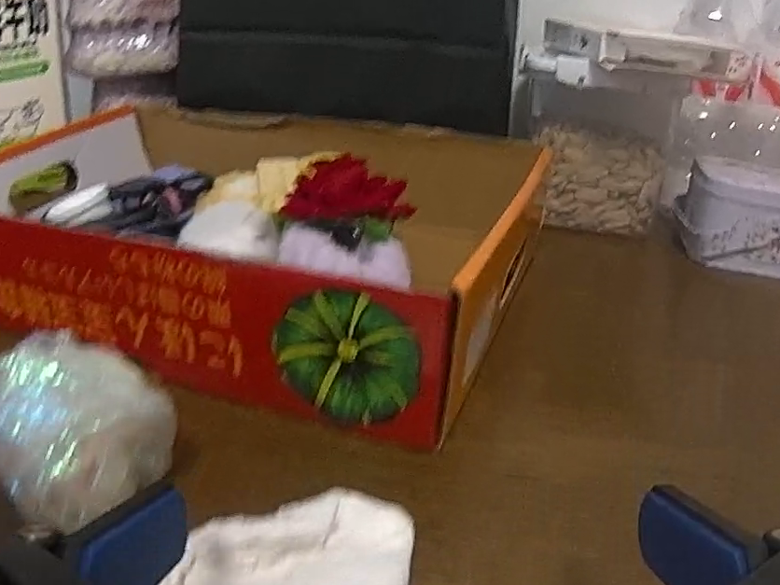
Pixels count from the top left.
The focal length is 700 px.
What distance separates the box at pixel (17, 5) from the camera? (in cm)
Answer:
Somewhere near 44.1 cm.
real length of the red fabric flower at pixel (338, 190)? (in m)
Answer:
I make the red fabric flower at pixel (338, 190) about 0.050 m.
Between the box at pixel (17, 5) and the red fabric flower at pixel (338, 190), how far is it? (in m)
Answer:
I get 0.371 m.
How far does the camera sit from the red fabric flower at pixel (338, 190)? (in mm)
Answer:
Around 300 mm.
